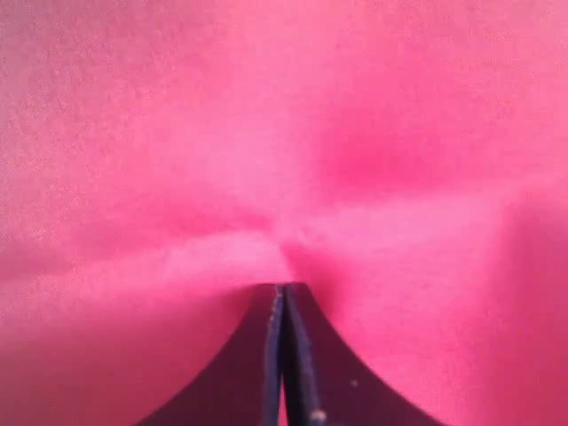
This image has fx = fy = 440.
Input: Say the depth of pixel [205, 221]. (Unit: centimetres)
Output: Around 11.5 centimetres.
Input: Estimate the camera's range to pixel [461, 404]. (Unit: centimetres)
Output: Around 11.2 centimetres.
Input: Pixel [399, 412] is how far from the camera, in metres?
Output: Around 0.064 metres.
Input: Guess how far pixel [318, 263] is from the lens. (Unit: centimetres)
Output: Around 11.7 centimetres.
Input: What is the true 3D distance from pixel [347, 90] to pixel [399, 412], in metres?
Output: Around 0.074 metres.
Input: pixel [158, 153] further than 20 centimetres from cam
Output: Nope.
